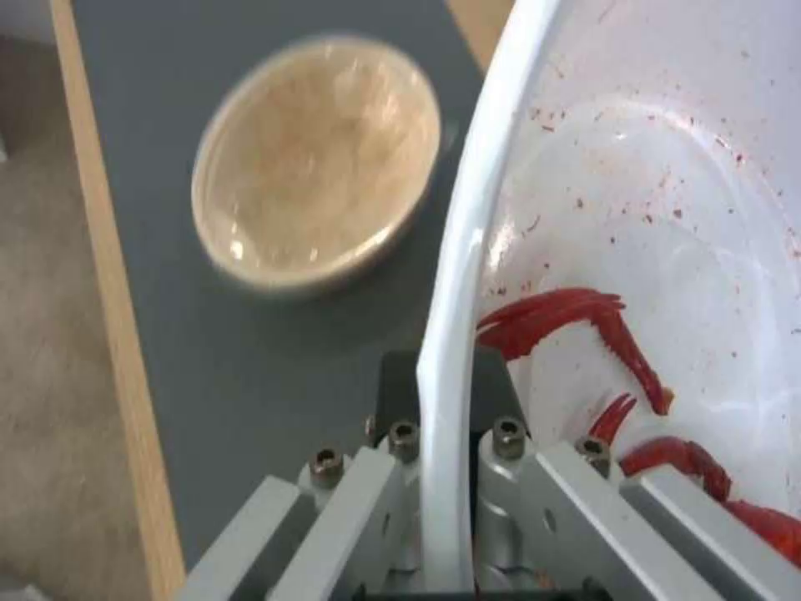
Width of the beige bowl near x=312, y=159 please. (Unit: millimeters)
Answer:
156 mm
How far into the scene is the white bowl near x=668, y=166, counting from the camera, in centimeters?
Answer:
16.4 cm
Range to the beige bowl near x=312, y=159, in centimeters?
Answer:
36.1 cm
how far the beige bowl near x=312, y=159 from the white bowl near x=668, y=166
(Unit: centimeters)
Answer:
27.9 cm
